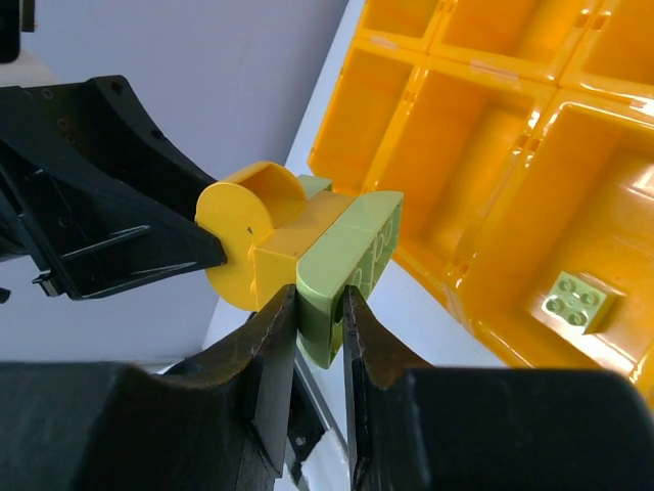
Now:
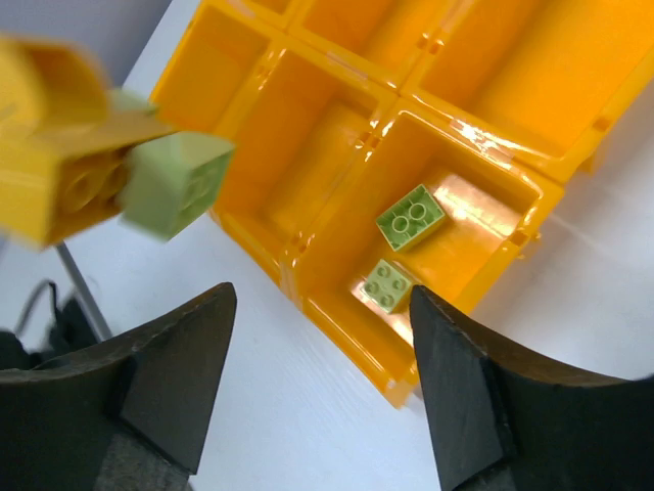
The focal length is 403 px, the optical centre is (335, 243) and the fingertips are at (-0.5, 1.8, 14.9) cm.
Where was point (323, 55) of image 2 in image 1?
[467, 66]
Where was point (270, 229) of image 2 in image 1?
[432, 250]
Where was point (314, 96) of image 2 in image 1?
[463, 109]
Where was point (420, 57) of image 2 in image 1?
[581, 37]
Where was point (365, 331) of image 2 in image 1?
[551, 359]
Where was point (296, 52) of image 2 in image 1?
[439, 70]
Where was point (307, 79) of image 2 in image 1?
[454, 93]
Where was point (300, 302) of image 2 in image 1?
[470, 325]
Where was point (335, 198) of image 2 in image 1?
[495, 212]
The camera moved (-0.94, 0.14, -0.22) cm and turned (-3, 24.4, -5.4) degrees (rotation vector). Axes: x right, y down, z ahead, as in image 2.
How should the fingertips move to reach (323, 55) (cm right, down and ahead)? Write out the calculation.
In image 1: (467, 66)
Lens distortion: small, but the point shifts too little to triangulate reliably
Depth by eye ≈ 29.9 cm
Right of the camera = (x - centre x) * depth / focal length = (323 - 335) * 29.9 / 403 = -0.9 cm
Down from the camera = (y - centre y) * depth / focal length = (55 - 243) * 29.9 / 403 = -13.9 cm
From the fingertips = (right, down, depth) - fingertips = (-0.9, -13.9, 29.9) - (-0.5, 1.8, 14.9) = (-0.4, -15.7, 15.0) cm
Between the fingers? no
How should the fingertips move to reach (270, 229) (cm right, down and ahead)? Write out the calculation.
In image 1: (432, 250)
Lens distortion: small, but the point shifts too little to triangulate reliably
Depth by eye ≈ 39.3 cm
Right of the camera = (x - centre x) * depth / focal length = (270 - 335) * 39.3 / 403 = -6.3 cm
Down from the camera = (y - centre y) * depth / focal length = (229 - 243) * 39.3 / 403 = -1.4 cm
From the fingertips = (right, down, depth) - fingertips = (-6.3, -1.4, 39.3) - (-0.5, 1.8, 14.9) = (-5.8, -3.2, 24.4) cm
Between the fingers? no
